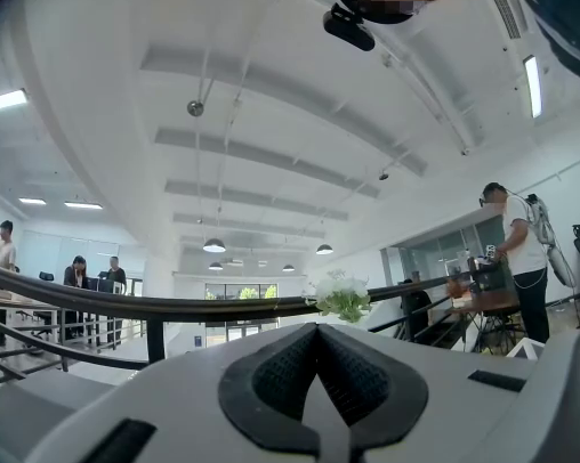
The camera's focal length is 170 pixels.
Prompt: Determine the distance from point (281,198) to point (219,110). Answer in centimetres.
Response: 292.9

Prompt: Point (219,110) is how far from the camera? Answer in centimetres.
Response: 244.4

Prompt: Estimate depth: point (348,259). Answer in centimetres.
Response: 569.8

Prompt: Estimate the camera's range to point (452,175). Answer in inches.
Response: 114.5

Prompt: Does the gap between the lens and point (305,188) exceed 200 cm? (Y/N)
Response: Y

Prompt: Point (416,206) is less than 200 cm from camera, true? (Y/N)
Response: N

